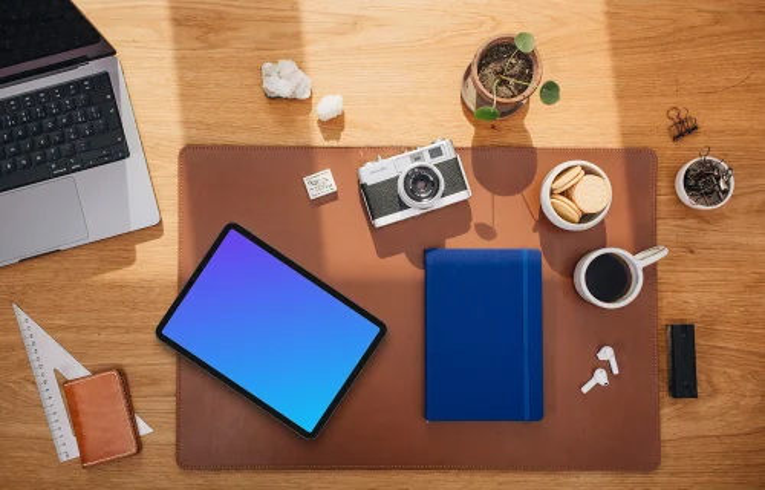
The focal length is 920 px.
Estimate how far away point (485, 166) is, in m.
1.185
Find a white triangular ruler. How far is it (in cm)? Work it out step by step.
Pixel: (49, 386)
Opposite edges: (16, 305), (78, 455)
Span in the image = √((78 − 16)² + (455 − 305)²) = 162 px
Physical span ≈ 20.7 cm
Distance from the camera = focal length × physical span ÷ span in the image = 920 × 20.7 ÷ 162 = 117.6 cm
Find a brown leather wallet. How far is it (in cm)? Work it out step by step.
Pixel: (101, 417)
Opposite edges: (92, 375), (110, 460)
Span in the image = √((110 − 92)² + (460 − 375)²) = 87 px
Physical span ≈ 10.8 cm
Distance from the camera = focal length × physical span ÷ span in the image = 920 × 10.8 ÷ 87 = 114.2 cm
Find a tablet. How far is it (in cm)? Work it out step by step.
Pixel: (270, 331)
Opposite edges: (190, 279), (349, 383)
Span in the image = √((349 − 190)² + (383 − 279)²) = 190 px
Physical span ≈ 23.8 cm
Distance from the camera = focal length × physical span ÷ span in the image = 920 × 23.8 ÷ 190 = 115.2 cm
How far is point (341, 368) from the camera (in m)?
1.152
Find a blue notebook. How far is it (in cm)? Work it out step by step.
Pixel: (484, 336)
Opposite edges: (482, 250), (484, 420)
Span in the image = √((484 − 482)² + (420 − 250)²) = 170 px
Physical span ≈ 21.5 cm
Distance from the camera = focal length × physical span ÷ span in the image = 920 × 21.5 ÷ 170 = 116.4 cm
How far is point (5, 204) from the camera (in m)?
1.147
